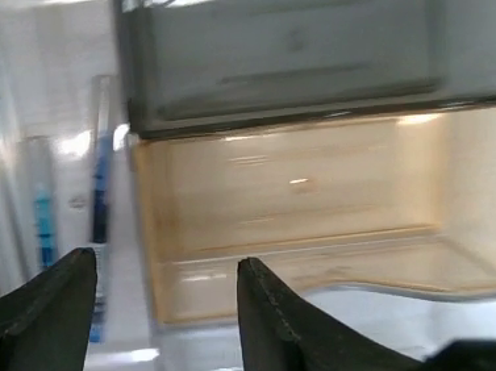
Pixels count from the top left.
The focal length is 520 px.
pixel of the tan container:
(329, 203)
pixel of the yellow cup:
Not in view
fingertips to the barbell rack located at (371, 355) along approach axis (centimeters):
No barbell rack in this image
